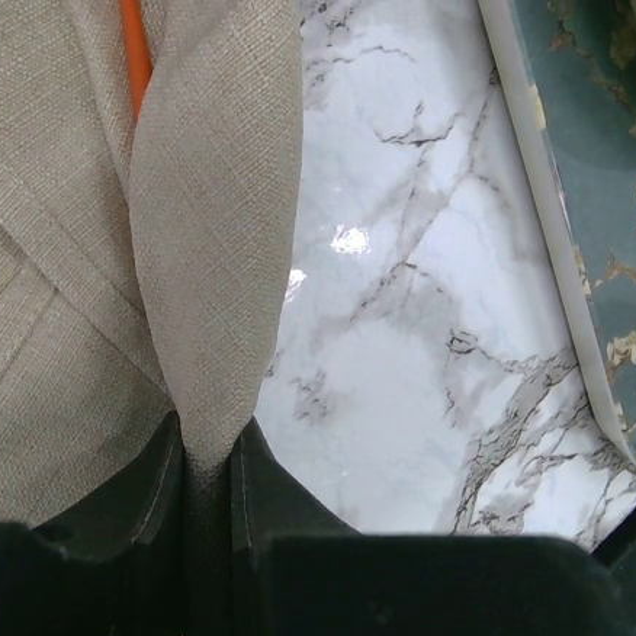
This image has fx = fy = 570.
fingertip-to-orange utensil lateral offset (cm; use signs: + is right): -1.8
end effector approach offset of the cloth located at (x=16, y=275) (cm): 2.0
the cloth left/right of gripper: left
